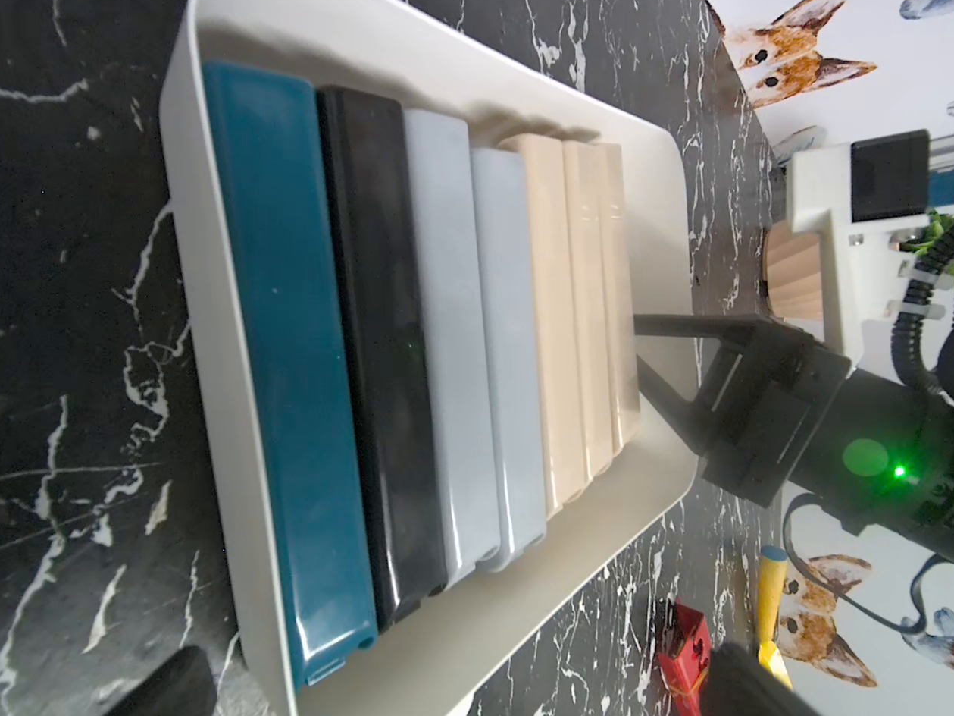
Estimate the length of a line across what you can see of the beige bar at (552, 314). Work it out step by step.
True span ≈ 13.1 cm
Edges: (529, 134), (576, 497)
Span in pixels = √((576 − 529)² + (497 − 134)²) = 366 px
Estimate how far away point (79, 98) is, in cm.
11.6
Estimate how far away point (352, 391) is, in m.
0.129
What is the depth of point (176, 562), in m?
0.131
